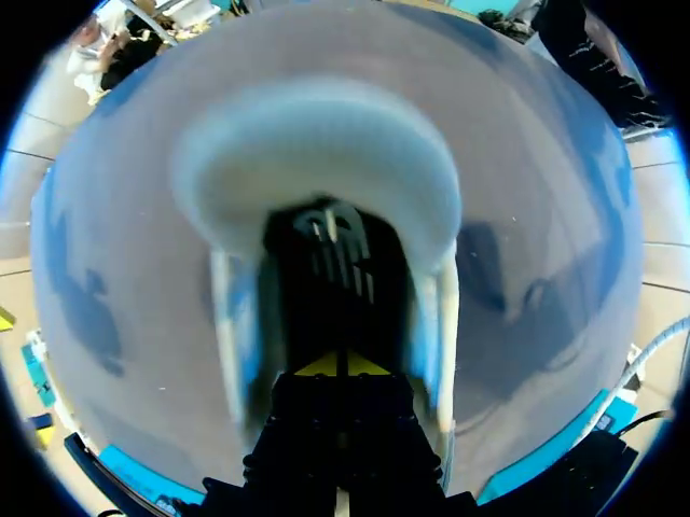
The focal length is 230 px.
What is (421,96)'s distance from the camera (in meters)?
0.136

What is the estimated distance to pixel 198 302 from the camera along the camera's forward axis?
5.62 inches

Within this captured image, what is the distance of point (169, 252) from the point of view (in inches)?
5.49

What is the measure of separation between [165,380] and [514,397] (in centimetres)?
35.1

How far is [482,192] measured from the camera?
0.465 ft

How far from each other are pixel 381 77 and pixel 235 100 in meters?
0.117

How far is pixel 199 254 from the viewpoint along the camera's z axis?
0.460 ft

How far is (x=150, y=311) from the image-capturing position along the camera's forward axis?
14.2 centimetres

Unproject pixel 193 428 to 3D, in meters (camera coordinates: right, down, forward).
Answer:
(-0.156, 0.172, 0.151)

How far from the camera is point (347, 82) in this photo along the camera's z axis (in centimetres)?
13.4

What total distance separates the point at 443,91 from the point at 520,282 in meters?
0.172

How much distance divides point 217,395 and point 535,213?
1.041ft

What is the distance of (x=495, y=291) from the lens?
147mm

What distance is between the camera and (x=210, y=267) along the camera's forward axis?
0.463ft

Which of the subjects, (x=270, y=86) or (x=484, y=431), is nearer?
(x=270, y=86)

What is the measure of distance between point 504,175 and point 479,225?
5.5cm

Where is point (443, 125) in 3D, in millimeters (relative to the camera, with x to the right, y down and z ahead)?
(76, -105, 138)

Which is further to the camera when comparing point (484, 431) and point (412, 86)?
point (484, 431)

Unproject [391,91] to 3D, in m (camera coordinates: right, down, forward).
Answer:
(0.037, -0.132, 0.135)
